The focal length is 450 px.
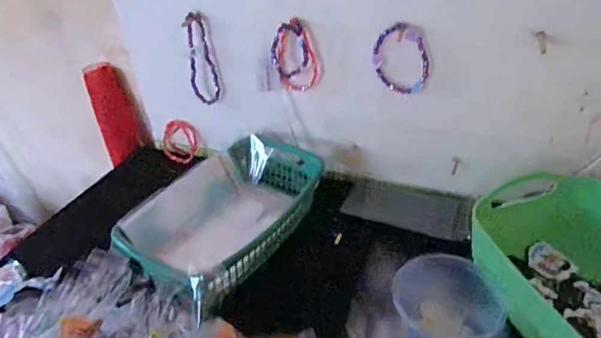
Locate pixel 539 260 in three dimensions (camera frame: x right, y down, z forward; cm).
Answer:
(25.9, 9.9, 49.2)

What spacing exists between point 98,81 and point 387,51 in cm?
47.0

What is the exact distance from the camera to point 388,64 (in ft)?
1.70

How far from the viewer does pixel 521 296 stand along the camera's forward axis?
1.278 feet

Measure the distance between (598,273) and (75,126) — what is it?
1.16 meters

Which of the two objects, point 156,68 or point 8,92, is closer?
point 156,68

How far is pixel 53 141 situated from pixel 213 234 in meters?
0.80

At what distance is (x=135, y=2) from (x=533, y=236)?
1.957ft

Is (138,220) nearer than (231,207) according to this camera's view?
Yes

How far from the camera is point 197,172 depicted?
22.43 inches

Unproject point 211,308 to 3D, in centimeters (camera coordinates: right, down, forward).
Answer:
(-8.9, 14.0, 45.5)

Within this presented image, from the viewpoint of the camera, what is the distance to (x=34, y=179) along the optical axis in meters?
1.13

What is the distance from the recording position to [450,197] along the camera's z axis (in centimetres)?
59.7

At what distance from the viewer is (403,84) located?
52.5 cm

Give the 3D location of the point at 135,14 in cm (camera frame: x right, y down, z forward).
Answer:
(-24.0, -22.4, 66.0)

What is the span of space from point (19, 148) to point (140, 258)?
2.525ft

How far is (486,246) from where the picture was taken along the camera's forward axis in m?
0.42

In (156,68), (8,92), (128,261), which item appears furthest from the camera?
(8,92)

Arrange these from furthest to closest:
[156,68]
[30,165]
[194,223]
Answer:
[30,165] → [156,68] → [194,223]

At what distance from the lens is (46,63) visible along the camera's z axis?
1.06m

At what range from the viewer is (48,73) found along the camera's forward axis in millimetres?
1071

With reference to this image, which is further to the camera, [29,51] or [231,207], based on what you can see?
[29,51]

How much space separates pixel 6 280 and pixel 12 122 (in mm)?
668
